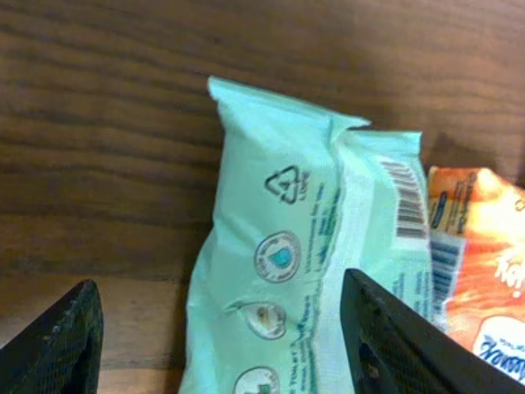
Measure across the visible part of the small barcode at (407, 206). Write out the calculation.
Physical size: about 2.3 cm
Endpoints: (398, 163), (414, 237)
Size in pixels = sqrt((414 - 398)^2 + (237 - 163)^2) = 76 px
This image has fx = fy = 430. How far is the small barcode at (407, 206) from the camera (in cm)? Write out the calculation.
Depth = focal length * physical size / size in pixels = 430 * 2.3 / 76 = 13.0 cm
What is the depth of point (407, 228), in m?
0.12
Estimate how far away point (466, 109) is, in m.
0.18
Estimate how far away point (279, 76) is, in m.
0.14
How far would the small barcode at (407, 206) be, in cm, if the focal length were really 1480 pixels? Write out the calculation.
Depth = focal length * physical size / size in pixels = 1480 * 2.3 / 76 = 44.8 cm
